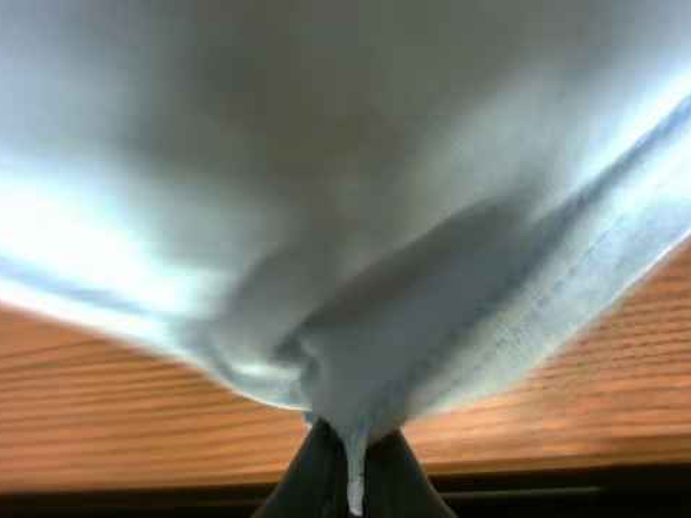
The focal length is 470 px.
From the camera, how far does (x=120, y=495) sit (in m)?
0.18

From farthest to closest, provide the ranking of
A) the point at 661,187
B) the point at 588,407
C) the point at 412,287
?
the point at 588,407 > the point at 412,287 > the point at 661,187

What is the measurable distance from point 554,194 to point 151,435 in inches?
5.15

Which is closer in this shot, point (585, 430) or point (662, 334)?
point (662, 334)

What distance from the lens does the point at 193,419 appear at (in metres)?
0.13

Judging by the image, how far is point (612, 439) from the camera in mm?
127

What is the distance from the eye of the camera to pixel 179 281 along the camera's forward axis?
9.7 centimetres

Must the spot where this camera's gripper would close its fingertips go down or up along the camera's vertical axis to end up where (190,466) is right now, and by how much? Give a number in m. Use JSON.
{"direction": "down", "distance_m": 0.036}

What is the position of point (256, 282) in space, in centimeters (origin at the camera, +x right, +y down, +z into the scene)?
(-1.8, 0.5, 9.6)

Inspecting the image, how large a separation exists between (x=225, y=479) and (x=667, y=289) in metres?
0.15

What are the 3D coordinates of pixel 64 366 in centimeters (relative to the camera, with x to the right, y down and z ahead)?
(-7.0, 2.7, 11.7)

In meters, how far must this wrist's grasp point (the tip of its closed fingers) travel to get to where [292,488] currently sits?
0.04

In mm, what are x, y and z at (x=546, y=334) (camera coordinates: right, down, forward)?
(42, 16, 97)

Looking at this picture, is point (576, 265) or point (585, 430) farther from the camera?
point (585, 430)

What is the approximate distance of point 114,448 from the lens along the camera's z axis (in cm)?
15.0

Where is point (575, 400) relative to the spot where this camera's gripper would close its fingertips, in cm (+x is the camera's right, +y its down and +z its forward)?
(5.5, 0.1, 1.9)

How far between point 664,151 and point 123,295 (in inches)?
4.05

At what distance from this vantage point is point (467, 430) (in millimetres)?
127

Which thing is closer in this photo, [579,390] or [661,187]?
[661,187]

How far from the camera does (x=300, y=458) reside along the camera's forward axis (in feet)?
0.23

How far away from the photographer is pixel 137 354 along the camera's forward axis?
112mm

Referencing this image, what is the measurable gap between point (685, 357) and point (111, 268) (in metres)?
0.12

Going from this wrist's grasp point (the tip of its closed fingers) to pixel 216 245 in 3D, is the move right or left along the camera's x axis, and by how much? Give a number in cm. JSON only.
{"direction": "left", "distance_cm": 2.6}

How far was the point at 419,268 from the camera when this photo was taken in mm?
89

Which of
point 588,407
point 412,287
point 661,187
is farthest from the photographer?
point 588,407

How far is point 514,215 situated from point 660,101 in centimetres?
2.6

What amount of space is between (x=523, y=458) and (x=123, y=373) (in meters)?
0.11
